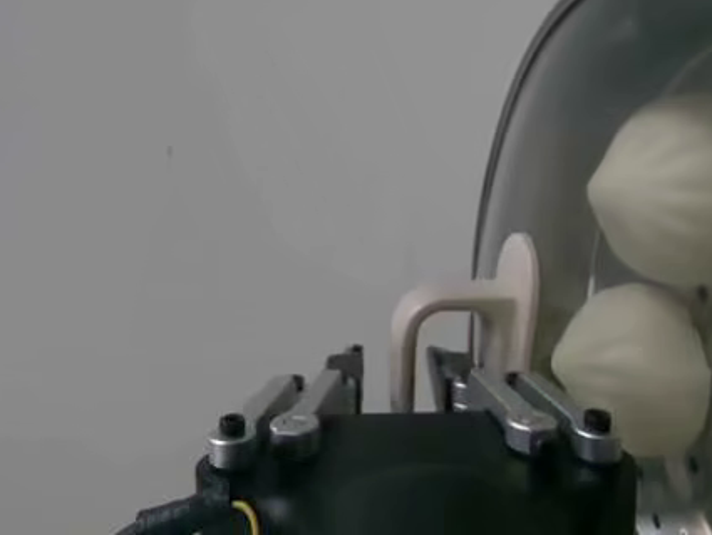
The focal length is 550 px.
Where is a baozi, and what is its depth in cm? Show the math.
Location: (686, 188)
Edges: (685, 96), (685, 285)
Span in the image = 285 - 96 = 189 px
True span: about 7.3 cm
Depth = focal length * true span / span in the image = 550 * 7.3 / 189 = 21.2 cm
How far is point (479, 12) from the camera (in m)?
0.50
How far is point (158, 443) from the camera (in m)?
0.49
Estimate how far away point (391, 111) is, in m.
0.49
